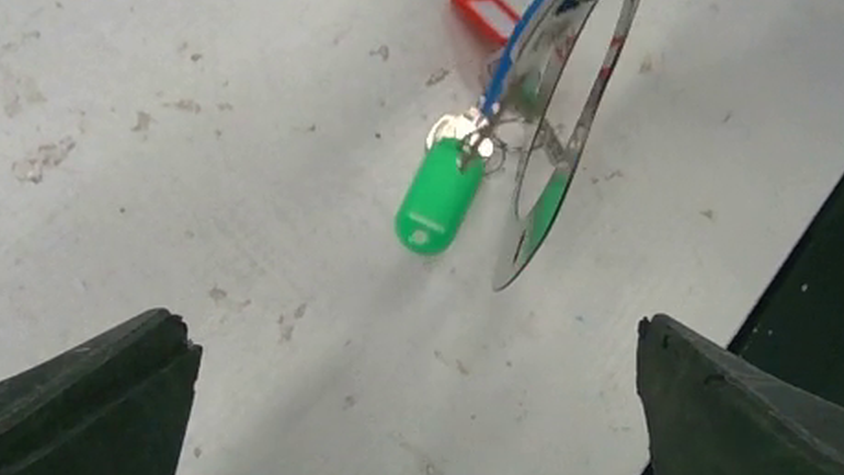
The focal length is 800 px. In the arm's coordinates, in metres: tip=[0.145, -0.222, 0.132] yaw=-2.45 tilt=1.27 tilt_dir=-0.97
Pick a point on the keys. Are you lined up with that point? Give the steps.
Keys: at (466, 133)
Going straight down, the gripper lands at: (318, 420)
Offset right in the picture ≈ 0.047 m
Offset up in the picture ≈ 0.109 m
Picture right, in the arm's axes = (cos(yaw), sin(yaw)) = (cos(-2.45), sin(-2.45)) = (-0.770, -0.638)
Picture up, in the arm's axes = (-sin(yaw), cos(yaw)) = (0.638, -0.770)
Move = offset right × picture right + offset up × picture up = 0.047 × (-0.770, -0.638) + 0.109 × (0.638, -0.770) = (0.033, -0.114) m
New position = tip + move = (0.145, -0.222) + (0.033, -0.114) = (0.178, -0.336) m
Distance to move = √(0.033² + (-0.114)²) = 0.119 m
Lined up (within 0.02 m)? 0.119 ≥ 0.02, so no
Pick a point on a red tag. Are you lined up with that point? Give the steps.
Red tag: at (490, 10)
Going straight down, the gripper lands at: (318, 420)
Offset right in the picture ≈ 0.060 m
Offset up in the picture ≈ 0.173 m
Picture right, in the arm's axes = (cos(yaw), sin(yaw)) = (cos(-2.45), sin(-2.45)) = (-0.770, -0.638)
Picture up, in the arm's axes = (-sin(yaw), cos(yaw)) = (0.638, -0.770)
Move = offset right × picture right + offset up × picture up = 0.060 × (-0.770, -0.638) + 0.173 × (0.638, -0.770) = (0.064, -0.171) m
New position = tip + move = (0.145, -0.222) + (0.064, -0.171) = (0.209, -0.393) m
Distance to move = √(0.064² + (-0.171)²) = 0.183 m
Lined up (within 0.02 m)? 0.183 ≥ 0.02, so no
